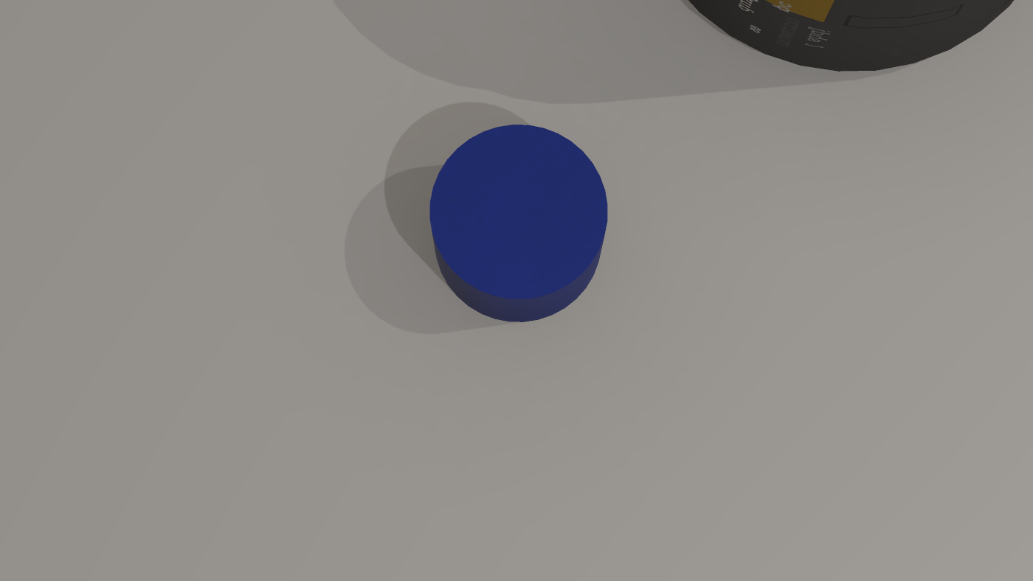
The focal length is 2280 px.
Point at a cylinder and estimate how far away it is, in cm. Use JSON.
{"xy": [518, 222], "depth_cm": 42.0}
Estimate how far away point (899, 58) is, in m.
0.44
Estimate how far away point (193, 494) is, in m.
0.44
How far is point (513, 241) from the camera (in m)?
0.42
